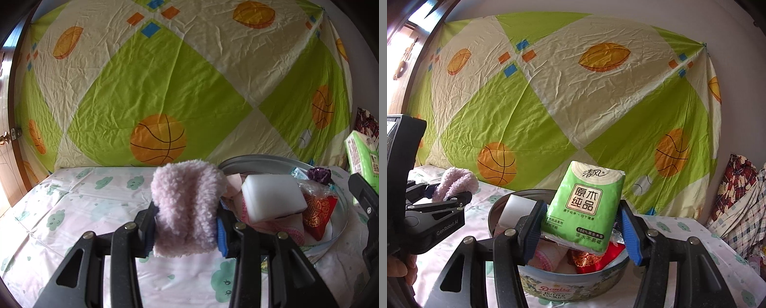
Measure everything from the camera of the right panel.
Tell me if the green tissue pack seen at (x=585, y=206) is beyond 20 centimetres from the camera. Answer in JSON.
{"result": false}

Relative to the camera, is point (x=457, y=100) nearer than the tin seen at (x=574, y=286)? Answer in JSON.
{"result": false}

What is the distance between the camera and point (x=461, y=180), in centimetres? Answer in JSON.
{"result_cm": 15.7}

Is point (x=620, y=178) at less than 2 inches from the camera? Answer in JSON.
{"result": false}

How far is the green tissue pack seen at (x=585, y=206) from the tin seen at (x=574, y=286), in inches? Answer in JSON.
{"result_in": 4.4}

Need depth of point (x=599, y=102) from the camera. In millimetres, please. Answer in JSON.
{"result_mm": 396}

